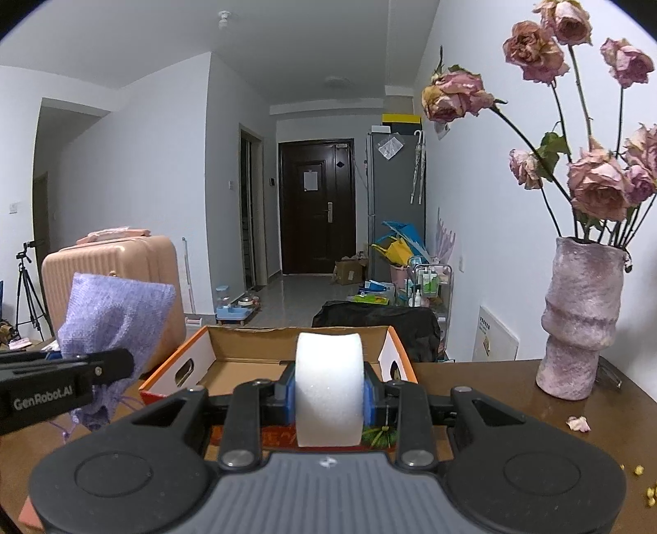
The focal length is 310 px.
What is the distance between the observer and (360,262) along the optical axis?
13.736 feet

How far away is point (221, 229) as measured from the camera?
9.514ft

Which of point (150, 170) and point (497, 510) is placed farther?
point (150, 170)

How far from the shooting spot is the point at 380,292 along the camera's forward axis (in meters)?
2.81

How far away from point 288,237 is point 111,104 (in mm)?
3323

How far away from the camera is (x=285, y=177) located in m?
4.50

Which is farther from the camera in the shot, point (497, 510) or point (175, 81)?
point (175, 81)

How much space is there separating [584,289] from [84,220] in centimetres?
411.3

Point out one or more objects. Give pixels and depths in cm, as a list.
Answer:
- white foam roll (329, 390): 11.6 cm
- mauve vase (581, 316): 31.2 cm
- orange-sided cardboard box (197, 362): 46.6 cm
- wooden desk (503, 380): 43.6 cm

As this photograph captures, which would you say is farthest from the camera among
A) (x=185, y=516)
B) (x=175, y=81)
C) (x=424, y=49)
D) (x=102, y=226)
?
(x=102, y=226)

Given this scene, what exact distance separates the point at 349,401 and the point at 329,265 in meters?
4.73

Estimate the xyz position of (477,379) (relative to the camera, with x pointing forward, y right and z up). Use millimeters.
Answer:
(449, 243, -137)

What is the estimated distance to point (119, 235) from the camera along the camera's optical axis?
470 millimetres

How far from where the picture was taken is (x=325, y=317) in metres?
1.21

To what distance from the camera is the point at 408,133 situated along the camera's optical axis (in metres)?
2.61

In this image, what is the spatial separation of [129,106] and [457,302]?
3622mm

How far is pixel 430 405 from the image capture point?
8.9 cm

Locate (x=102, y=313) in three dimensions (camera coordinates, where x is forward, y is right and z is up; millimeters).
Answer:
(157, -145, -11)
